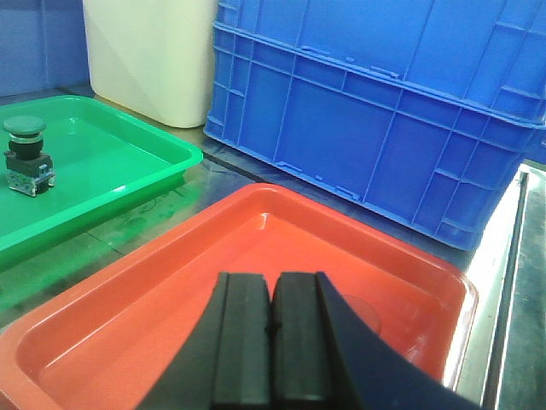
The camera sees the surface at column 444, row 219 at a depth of 48.8 cm.
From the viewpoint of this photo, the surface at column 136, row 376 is 29.0 cm away.
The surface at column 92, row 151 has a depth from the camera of 54.5 cm.
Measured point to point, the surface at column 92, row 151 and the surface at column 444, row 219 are 44.3 cm apart.
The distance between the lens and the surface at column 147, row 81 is 63.2 cm.
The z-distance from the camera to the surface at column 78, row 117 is 61.3 cm.
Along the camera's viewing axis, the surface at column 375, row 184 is 52.3 cm out.
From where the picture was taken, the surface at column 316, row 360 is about 8.2 cm away.
